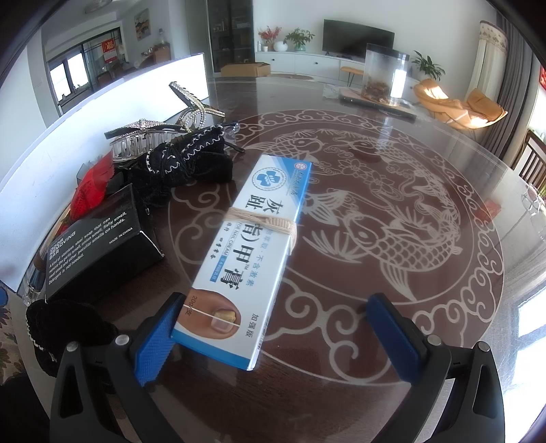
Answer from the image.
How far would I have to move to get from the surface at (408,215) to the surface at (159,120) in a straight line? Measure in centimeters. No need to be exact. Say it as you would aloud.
thirty-seven centimetres
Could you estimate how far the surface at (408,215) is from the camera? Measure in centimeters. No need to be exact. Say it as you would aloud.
fifteen centimetres
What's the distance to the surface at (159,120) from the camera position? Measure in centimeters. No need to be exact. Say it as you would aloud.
twenty-seven centimetres
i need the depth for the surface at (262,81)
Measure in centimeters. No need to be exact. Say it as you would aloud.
forty-one centimetres
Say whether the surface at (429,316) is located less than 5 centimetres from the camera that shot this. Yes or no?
no
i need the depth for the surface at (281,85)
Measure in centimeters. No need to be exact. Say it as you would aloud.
thirty-eight centimetres
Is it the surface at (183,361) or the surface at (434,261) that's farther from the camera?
the surface at (434,261)
